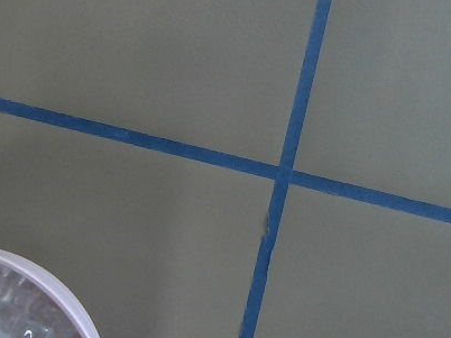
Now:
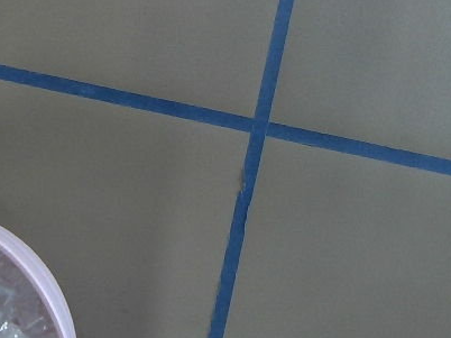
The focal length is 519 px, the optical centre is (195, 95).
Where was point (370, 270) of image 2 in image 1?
[387, 315]
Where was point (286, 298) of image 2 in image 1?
out of view
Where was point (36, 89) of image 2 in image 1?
[72, 132]
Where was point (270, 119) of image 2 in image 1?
[295, 168]
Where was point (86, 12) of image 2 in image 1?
[122, 61]
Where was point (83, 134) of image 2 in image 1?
[116, 176]
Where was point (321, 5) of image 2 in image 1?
[344, 60]
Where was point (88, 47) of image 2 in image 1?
[122, 94]
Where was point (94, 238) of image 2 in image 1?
[124, 277]
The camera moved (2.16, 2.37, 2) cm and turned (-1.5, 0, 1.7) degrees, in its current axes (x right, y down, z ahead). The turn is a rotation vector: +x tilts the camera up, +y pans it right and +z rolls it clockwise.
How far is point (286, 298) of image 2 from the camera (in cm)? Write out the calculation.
Same point in image 1: out of view, so can't triangulate
Depth by eye ~ 34.9 cm
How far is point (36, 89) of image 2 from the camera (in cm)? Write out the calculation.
Same point in image 1: (72, 132)
Lens distortion: small
With the camera's turn undone = (72, 132) rotated by (1.5, 0, -1.7) degrees = (73, 122)
Parallax in x = 73 - 36 = 37 px
Pixels from centre = 73 - 195 = -122 px
Depth = (focal length * move right - pixels from centre * move ahead) / parallax = (519 * 2.16 - (-122) * 2) / 37 = (1121.04 - (-244)) / 37 = 1365.04 / 37 = 36.9 cm
